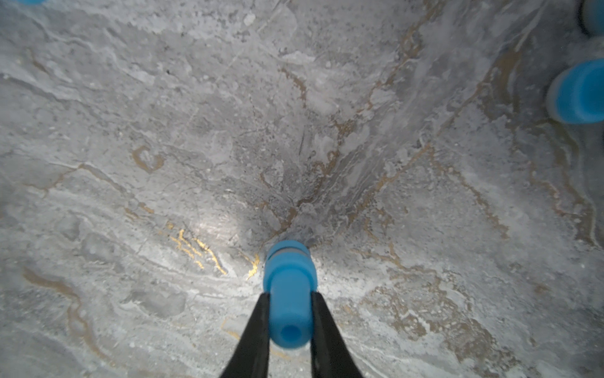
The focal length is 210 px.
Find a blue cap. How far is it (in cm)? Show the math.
Pixel: (290, 272)
Endpoints: (285, 347), (293, 241)
Span in pixels = sqrt((293 - 285)^2 + (347 - 241)^2) = 106 px
Real span ≈ 4.6 cm
Distance from the camera = focal length * real span / span in pixels = 210 * 4.6 / 106 = 9.1 cm
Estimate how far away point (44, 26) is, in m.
0.091
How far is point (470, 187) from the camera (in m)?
0.116
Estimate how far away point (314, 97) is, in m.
0.102
